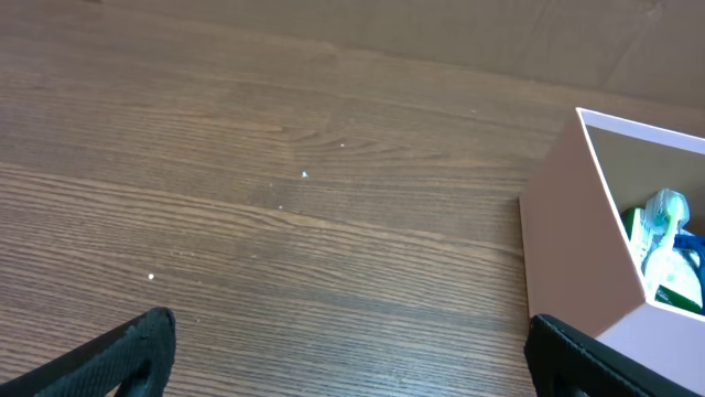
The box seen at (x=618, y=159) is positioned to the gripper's right.
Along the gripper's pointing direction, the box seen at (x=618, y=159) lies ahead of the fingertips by 0.22 metres.
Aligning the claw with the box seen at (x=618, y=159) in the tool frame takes 0.23 metres to the right and 0.03 metres down.
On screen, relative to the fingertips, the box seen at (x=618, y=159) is higher.
